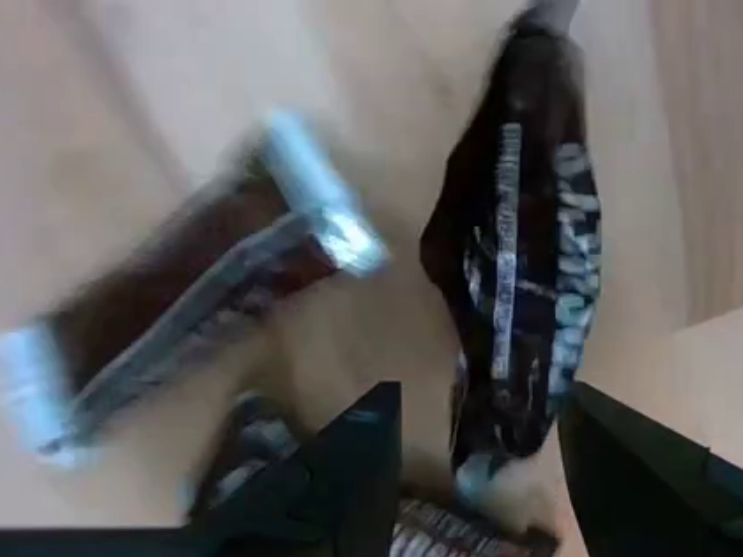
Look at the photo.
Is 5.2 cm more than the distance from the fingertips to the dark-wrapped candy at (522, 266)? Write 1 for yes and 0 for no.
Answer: 1
